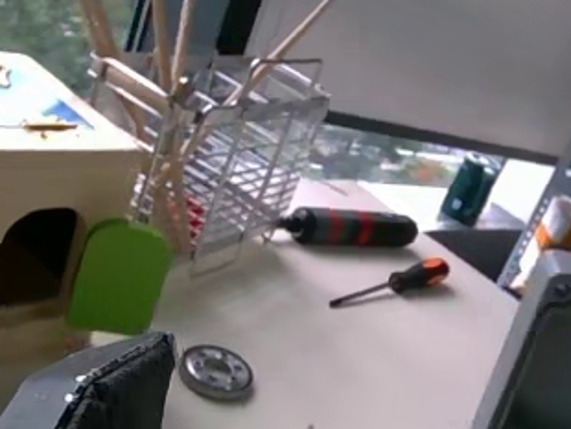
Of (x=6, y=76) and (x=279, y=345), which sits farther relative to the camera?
(x=279, y=345)

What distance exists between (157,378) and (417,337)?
54.4 cm

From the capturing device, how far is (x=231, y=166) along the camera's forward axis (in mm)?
529

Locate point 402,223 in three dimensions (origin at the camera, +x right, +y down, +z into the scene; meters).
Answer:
(0.118, 0.010, 0.729)

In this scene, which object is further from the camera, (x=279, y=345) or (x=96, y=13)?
(x=279, y=345)

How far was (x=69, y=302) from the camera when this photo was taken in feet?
1.350

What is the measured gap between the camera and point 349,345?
1.840 ft

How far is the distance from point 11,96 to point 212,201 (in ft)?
0.573

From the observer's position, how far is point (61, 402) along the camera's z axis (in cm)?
7.4

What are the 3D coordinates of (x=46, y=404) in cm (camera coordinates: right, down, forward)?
(-2.4, 1.9, 7.4)

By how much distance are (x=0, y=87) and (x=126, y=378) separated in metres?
0.363

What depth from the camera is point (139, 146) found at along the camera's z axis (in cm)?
40.2

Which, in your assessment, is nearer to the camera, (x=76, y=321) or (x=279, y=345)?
(x=76, y=321)

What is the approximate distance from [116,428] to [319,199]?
68.6 centimetres

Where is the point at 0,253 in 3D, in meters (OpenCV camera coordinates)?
(-0.149, 0.022, 0.400)

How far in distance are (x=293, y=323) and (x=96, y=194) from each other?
22.0 centimetres

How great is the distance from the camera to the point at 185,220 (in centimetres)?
52.0

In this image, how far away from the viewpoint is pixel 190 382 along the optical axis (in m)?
0.444

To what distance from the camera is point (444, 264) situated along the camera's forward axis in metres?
0.705

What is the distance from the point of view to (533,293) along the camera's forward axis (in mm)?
177

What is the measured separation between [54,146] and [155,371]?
29.1 centimetres
